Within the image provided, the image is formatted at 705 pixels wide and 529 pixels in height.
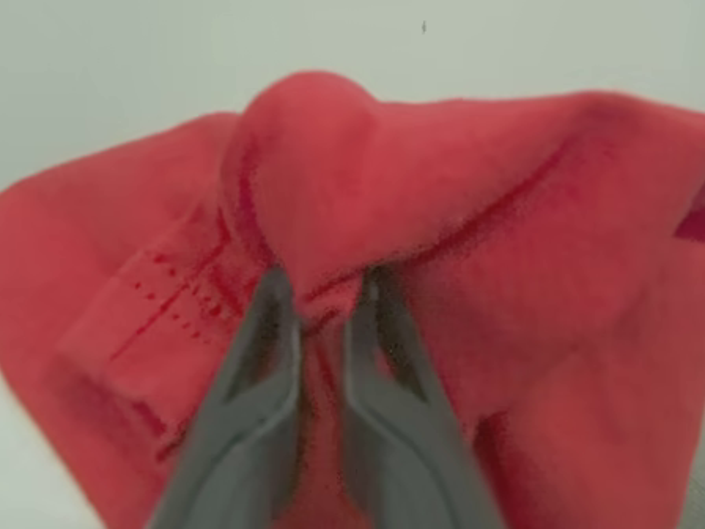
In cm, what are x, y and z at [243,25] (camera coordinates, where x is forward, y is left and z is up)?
(55.1, 7.9, 17.5)

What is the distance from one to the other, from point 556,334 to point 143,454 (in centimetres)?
5.8

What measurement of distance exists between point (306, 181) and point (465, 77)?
1.817 feet

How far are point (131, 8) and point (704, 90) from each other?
0.517 meters

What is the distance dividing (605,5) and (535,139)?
2.009 ft

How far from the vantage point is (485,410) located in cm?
10.8

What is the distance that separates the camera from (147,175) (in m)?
0.124

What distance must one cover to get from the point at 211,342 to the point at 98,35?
1.551 ft

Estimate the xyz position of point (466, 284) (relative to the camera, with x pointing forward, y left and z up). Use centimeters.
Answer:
(10.3, -1.5, -0.3)

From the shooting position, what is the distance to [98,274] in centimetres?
11.7

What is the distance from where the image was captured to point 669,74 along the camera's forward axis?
692 millimetres

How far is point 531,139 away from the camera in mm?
98

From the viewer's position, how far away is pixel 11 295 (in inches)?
4.53

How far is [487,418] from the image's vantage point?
110 mm

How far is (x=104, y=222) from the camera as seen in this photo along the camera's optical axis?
12.1cm

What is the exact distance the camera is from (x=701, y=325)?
12.5 cm

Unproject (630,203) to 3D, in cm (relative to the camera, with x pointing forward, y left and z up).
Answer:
(10.3, -3.7, 0.8)

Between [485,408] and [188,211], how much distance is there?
2.12 inches
